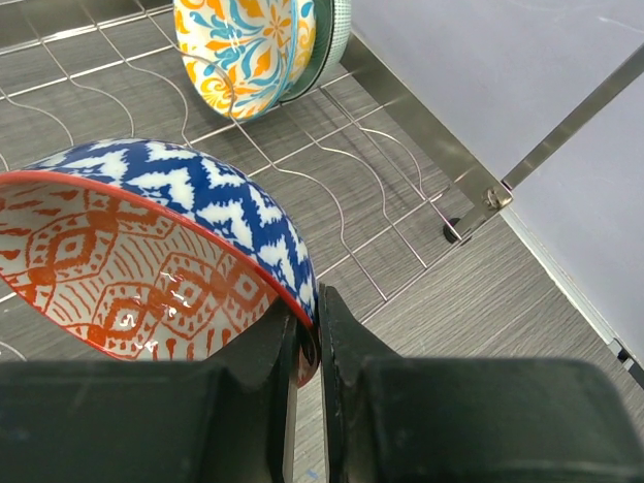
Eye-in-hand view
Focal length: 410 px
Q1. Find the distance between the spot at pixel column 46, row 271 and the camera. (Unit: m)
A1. 0.156

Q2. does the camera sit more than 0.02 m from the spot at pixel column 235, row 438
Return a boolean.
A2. True

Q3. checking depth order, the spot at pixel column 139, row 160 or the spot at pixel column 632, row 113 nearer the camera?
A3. spot at pixel column 139, row 160

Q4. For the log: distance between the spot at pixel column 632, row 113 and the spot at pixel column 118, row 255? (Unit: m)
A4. 0.367

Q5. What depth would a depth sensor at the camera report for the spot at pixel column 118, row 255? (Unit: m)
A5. 0.173

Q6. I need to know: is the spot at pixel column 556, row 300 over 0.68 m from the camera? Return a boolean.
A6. False

